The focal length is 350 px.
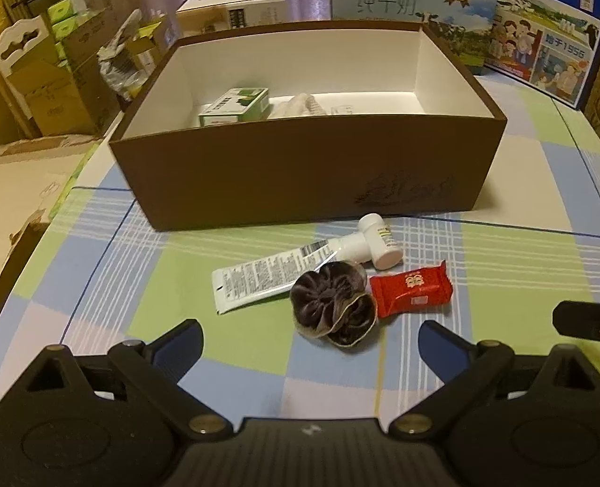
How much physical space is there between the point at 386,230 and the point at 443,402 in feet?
0.810

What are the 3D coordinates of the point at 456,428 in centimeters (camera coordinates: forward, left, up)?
(5.5, -3.0, -3.6)

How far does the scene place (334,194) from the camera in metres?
0.317

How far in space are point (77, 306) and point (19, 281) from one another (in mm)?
117

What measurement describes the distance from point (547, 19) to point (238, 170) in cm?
57.5

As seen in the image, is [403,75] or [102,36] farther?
[102,36]

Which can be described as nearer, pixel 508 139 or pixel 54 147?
pixel 508 139

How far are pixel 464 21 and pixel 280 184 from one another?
44.4cm

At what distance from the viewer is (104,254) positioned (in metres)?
0.339

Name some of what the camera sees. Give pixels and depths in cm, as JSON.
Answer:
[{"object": "green carton", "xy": [234, 106], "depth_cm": 38.9}, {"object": "white tube", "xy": [270, 275], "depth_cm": 30.3}, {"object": "brown open box", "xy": [303, 185], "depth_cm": 30.5}, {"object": "dark scrunchie", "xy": [333, 305], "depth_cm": 24.6}, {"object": "small white bottle", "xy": [380, 241], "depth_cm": 29.3}, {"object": "red snack packet", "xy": [411, 295], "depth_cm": 26.1}]

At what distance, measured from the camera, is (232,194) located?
12.25 inches

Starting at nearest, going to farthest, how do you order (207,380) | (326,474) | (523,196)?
(326,474), (207,380), (523,196)

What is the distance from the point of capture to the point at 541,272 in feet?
0.944

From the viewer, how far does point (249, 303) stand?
0.969 feet

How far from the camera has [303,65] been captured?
44.8 cm

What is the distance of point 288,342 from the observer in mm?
272

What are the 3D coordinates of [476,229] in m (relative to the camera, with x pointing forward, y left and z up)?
(0.326, -0.180, 0.014)

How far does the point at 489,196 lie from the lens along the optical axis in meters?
0.351
